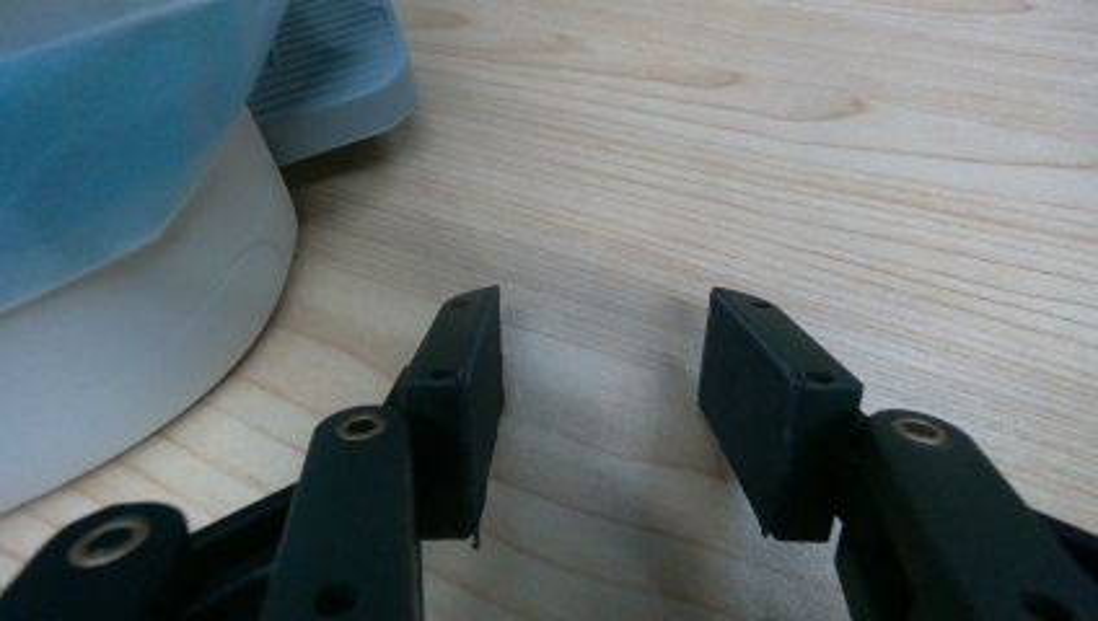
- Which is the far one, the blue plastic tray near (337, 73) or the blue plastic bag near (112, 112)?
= blue plastic tray
